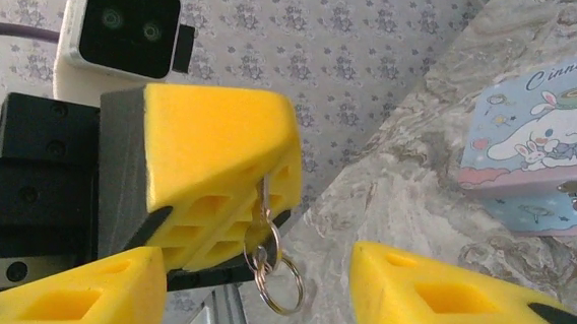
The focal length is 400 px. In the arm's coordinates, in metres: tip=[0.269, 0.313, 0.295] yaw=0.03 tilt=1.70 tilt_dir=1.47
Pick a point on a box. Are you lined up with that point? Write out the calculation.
Box: at (519, 160)
Going straight down, the gripper lands: below the image
Offset right in the image ~ 0.105 m
Offset up in the image ~ 0.209 m
Image right, in the arm's axes = (cos(yaw), sin(yaw)) = (cos(0.03), sin(0.03)) = (1.000, 0.030)
Image up, in the arm's axes = (-sin(yaw), cos(yaw)) = (-0.030, 1.000)
Move = offset right * image right + offset up * image up = 0.105 * (1.000, 0.030) + 0.209 * (-0.030, 1.000) = (0.099, 0.212) m
Target = tip + move = (0.269, 0.313) + (0.099, 0.212) = (0.368, 0.525) m
Length of the move = sqrt(0.099**2 + 0.212**2) = 0.234 m
Lined up (within 0.02 m)? 0.234 >= 0.02, so no
